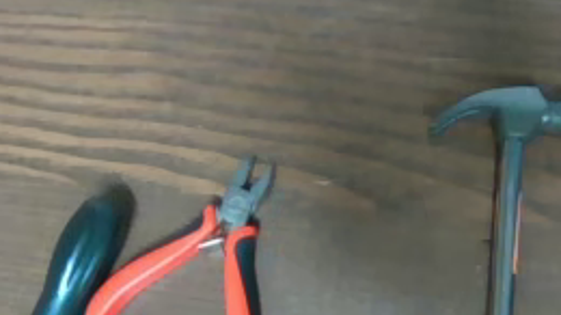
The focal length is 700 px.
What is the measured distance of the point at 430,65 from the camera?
0.310 metres

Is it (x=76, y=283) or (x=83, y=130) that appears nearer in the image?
(x=76, y=283)

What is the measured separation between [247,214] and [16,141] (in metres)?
0.117

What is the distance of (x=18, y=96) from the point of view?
0.345m

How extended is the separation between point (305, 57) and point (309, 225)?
7.7 cm

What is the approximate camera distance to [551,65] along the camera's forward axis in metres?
0.299

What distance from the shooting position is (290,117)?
31.5 centimetres

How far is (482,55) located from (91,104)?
0.178 meters

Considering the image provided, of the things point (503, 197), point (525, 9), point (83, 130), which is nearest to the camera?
point (503, 197)

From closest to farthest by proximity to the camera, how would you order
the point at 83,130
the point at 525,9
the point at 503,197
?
the point at 503,197 < the point at 525,9 < the point at 83,130

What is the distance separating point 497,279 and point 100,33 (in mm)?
214

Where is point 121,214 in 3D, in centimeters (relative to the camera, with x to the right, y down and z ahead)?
(-6.7, 2.5, 31.1)

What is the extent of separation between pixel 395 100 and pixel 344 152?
3.2 centimetres

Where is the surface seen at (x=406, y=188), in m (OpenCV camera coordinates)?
(0.054, 0.013, 0.295)

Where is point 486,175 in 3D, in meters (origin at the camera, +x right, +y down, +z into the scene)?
(0.087, 0.008, 0.290)

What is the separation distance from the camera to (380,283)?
0.285m

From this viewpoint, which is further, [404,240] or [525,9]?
[525,9]

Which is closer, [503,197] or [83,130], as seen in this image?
[503,197]

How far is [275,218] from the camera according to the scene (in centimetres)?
30.3

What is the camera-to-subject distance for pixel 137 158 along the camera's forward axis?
32.3cm

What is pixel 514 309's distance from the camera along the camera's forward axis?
10.69 inches

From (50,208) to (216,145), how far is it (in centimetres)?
7.9

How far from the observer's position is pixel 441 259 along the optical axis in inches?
11.16
